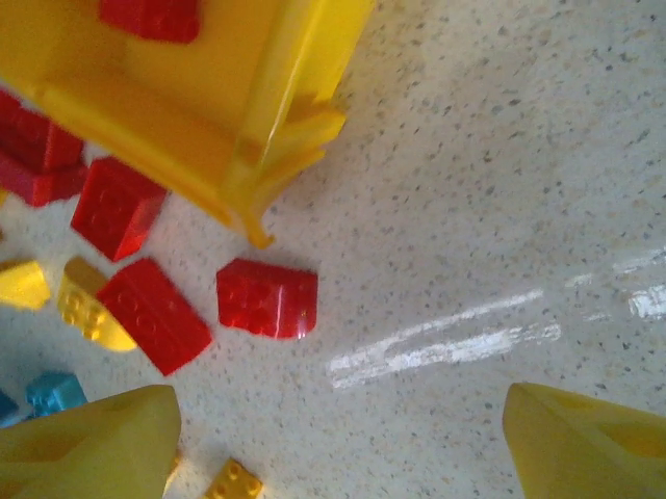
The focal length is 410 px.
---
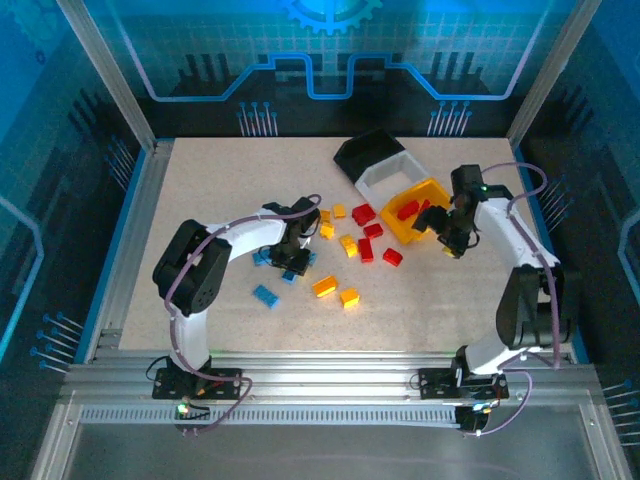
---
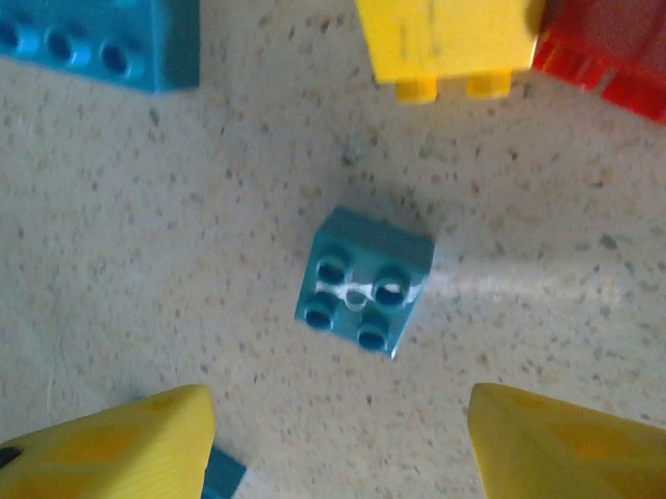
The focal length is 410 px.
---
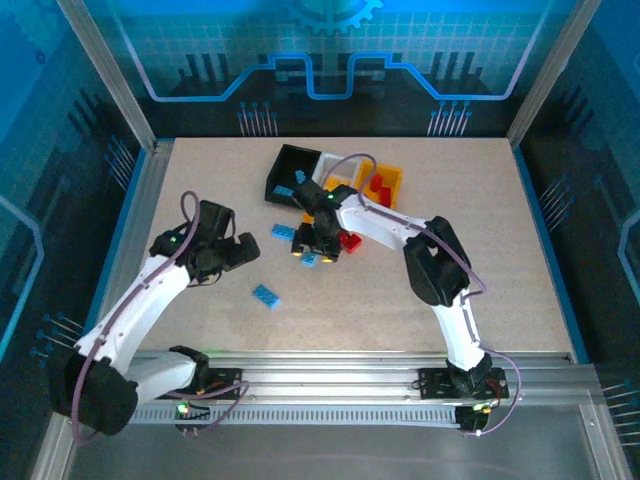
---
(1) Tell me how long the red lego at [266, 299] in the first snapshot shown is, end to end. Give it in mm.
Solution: 51
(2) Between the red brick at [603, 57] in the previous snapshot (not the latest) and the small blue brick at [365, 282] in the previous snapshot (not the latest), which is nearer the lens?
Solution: red brick
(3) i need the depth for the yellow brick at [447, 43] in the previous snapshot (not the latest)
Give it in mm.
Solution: 76
